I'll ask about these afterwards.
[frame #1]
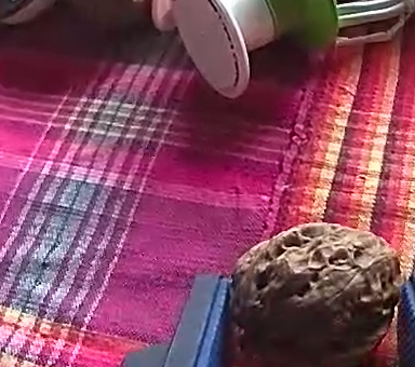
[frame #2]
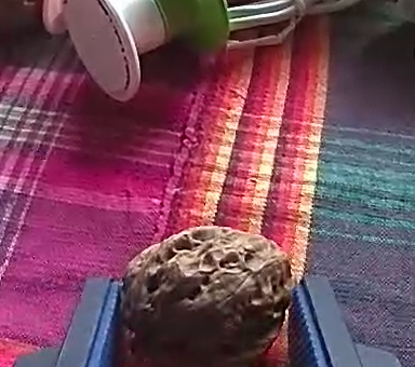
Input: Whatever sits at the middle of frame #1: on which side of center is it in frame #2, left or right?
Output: left
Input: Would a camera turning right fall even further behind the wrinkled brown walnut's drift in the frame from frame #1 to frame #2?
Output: yes
